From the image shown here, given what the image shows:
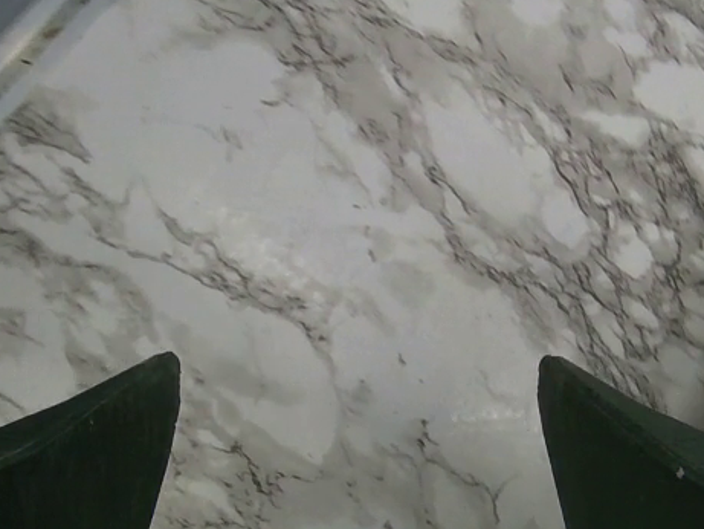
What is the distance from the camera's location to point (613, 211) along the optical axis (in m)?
0.321

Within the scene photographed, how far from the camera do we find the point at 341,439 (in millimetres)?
291

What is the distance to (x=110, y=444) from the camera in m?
0.113

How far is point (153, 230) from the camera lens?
292 mm

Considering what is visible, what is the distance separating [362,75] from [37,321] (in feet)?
0.648

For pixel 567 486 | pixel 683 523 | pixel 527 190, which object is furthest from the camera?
pixel 527 190

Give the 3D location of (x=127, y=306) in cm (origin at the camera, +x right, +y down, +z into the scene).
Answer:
(-10.6, 2.0, 28.7)

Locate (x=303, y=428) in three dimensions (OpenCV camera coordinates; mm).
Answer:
(-24, 80, 289)

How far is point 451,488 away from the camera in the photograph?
0.294m

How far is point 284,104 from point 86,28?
101 mm

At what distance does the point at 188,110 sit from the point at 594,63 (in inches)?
8.66

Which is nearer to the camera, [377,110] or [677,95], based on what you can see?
[377,110]

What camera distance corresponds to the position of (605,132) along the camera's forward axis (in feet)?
1.069

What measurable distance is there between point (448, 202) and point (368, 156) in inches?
1.86

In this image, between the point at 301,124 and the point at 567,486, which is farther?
the point at 301,124

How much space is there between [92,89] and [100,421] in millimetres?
233

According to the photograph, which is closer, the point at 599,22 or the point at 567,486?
the point at 567,486

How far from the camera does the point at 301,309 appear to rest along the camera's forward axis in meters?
0.296

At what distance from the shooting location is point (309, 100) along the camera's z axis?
30.9cm

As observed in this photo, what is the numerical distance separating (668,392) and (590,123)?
15.3 centimetres

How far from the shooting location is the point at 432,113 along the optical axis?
0.315 m

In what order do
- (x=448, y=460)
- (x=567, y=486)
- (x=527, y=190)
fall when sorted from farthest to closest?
(x=527, y=190) > (x=448, y=460) > (x=567, y=486)

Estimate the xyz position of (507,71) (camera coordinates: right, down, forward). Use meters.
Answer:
(0.084, -0.104, 0.323)
